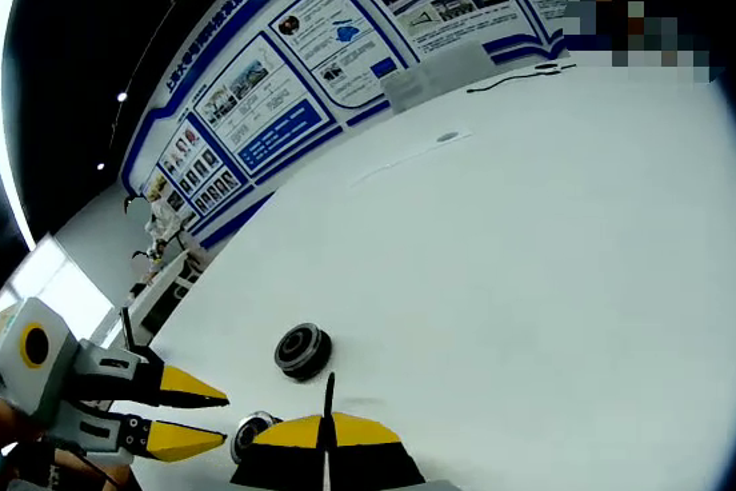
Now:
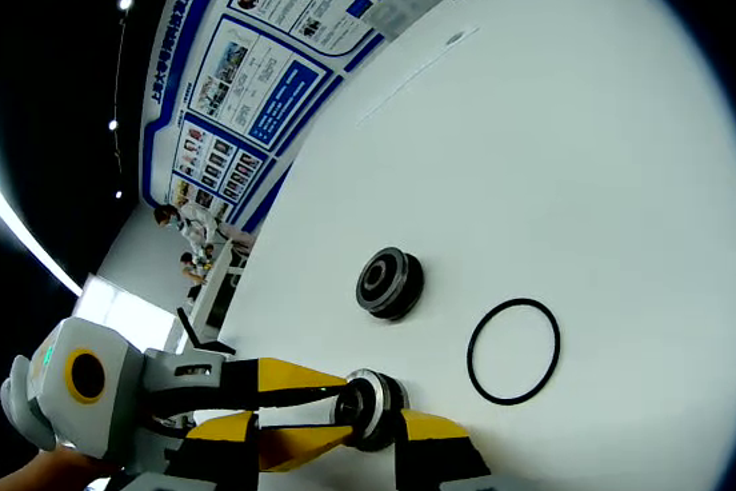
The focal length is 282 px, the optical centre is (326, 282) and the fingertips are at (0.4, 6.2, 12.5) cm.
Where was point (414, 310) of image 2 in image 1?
[316, 376]
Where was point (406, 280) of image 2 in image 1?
[314, 353]
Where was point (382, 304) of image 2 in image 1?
[292, 367]
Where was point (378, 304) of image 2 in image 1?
[289, 366]
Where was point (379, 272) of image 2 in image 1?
[296, 341]
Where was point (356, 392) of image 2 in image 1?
[254, 428]
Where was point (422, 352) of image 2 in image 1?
[312, 410]
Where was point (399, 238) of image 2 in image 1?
[321, 314]
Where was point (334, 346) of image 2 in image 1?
[247, 386]
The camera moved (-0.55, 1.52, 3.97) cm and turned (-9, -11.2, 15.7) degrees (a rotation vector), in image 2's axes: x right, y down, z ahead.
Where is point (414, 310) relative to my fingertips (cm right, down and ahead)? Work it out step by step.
In image 1: (316, 376)
Lens distortion: too large to triangulate
Depth by eye ≈ 15.5 cm
Right of the camera ≈ 5.0 cm
Down from the camera ≈ 1.6 cm
Offset = (right, down, depth) - fingertips = (5.0, 1.6, 15.5) - (0.4, 6.2, 12.5) = (4.6, -4.6, 3.0) cm
Between the fingers? no
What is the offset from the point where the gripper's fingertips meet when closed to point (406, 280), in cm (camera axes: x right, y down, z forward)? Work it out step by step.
In image 1: (314, 353)
Lens distortion: small
Without the rotation = (314, 353) rotated by (9, 11.2, -15.7) degrees = (382, 302)
Disparity in x = 382 - 406 = -24 px
Pixels from centre = 382 - 326 = 56 px
Depth = (focal length · move right - pixels from centre · move ahead) / disparity = (282 · (-0.55) - 56 · 3.97) / (-24) = (-155.1 - 222.32) / (-24) = -377.42 / (-24) = 15.7 cm
Right of the camera = (x - centre x) · depth / focal length = (406 - 326) · 15.7 / 282 = 4.5 cm
Down from the camera = (y - centre y) · depth / focal length = (280 - 282) · 15.7 / 282 = -0.1 cm
Offset = (right, down, depth) - fingertips = (4.5, -0.1, 15.7) - (0.4, 6.2, 12.5) = (4.1, -6.3, 3.2) cm
Between the fingers? no
